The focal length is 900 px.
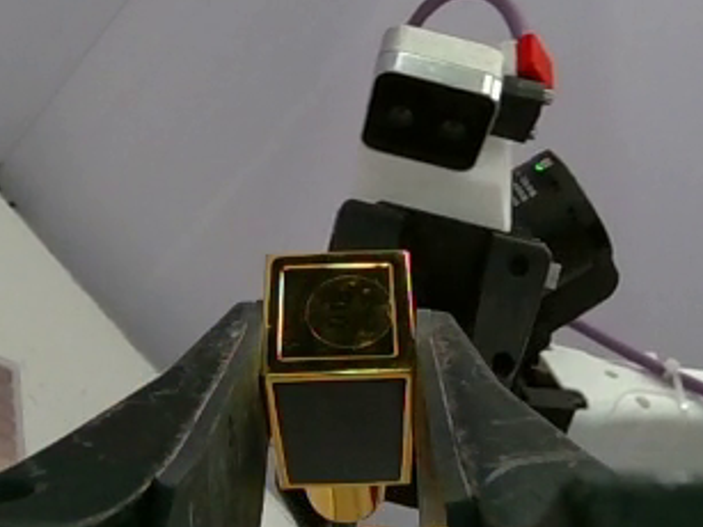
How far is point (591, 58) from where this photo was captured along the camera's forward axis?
0.870 m

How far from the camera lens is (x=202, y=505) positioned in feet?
0.281

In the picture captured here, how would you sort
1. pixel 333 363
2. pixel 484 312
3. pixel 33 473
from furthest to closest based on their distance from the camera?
pixel 484 312, pixel 333 363, pixel 33 473

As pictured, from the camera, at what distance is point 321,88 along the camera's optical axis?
959mm

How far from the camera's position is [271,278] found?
13.8 centimetres

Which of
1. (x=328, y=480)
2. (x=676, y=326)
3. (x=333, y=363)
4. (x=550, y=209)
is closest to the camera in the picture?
(x=333, y=363)

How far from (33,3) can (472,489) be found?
37.37 inches

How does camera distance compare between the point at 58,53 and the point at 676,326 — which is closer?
the point at 676,326

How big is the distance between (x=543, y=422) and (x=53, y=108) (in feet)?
3.457

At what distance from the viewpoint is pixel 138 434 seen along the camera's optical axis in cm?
9.3

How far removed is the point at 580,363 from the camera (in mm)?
461

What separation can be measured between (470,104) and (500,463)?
8.62 inches

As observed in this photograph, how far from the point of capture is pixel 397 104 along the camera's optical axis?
294 millimetres

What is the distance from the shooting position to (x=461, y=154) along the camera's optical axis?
1.007 ft

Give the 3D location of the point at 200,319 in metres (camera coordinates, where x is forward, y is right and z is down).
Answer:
(1.004, -0.166, 0.061)

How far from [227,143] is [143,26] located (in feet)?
0.570

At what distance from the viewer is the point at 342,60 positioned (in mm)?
951

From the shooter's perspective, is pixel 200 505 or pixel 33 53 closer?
pixel 200 505

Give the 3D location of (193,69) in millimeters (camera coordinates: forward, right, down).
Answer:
(1004, -176, -217)

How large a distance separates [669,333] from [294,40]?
1.614 ft

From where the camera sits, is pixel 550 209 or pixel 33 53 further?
pixel 33 53

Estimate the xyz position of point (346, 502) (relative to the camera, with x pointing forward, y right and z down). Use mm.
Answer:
(166, -1, 44)
